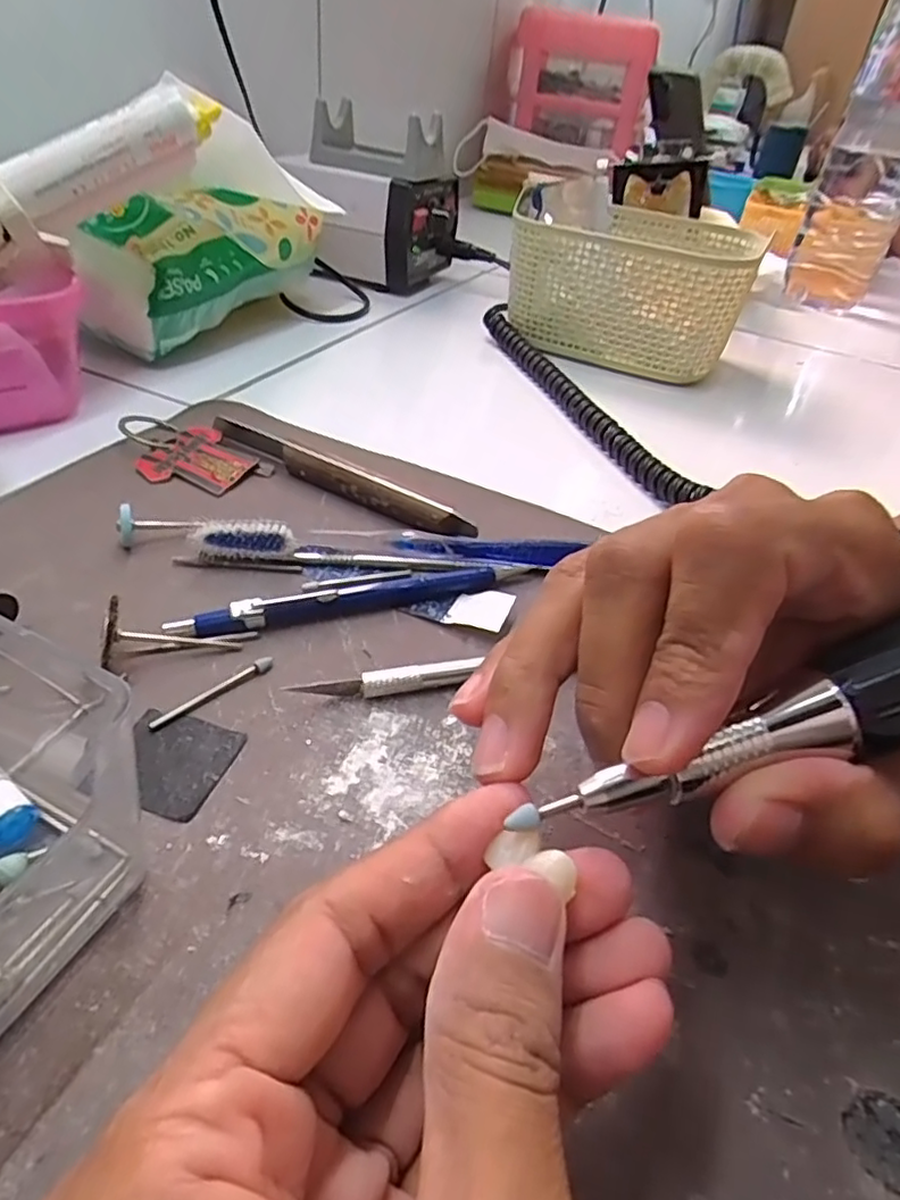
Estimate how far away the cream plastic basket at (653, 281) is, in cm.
49.2
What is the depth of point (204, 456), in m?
0.315
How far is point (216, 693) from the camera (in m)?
0.211
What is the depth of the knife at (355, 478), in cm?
30.7
